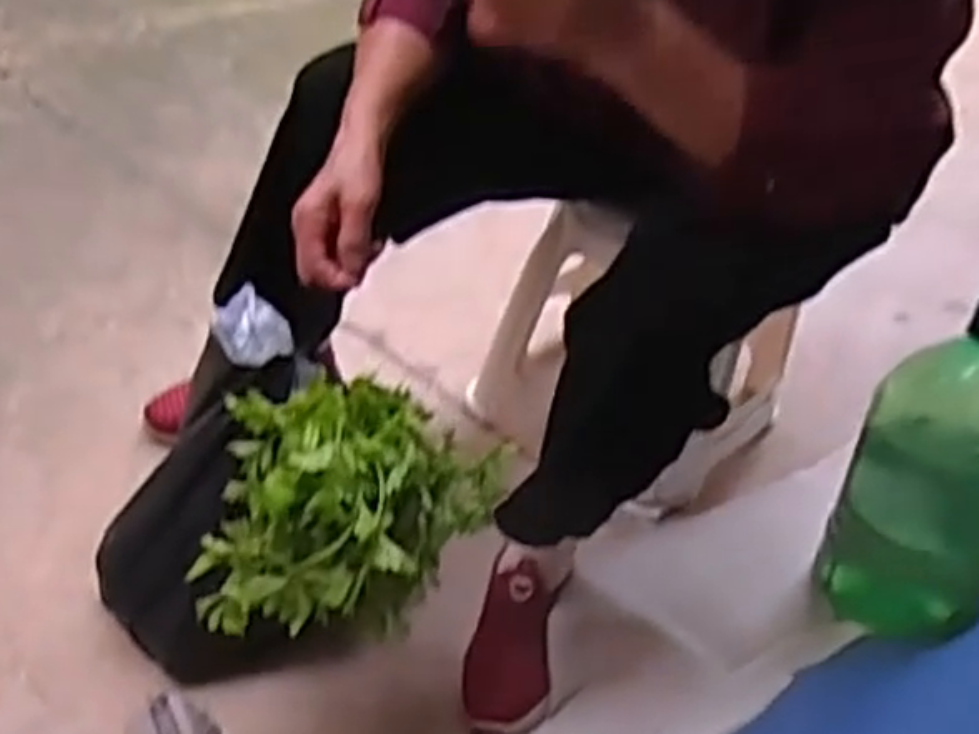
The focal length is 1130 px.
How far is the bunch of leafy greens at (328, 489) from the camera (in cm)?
89.5
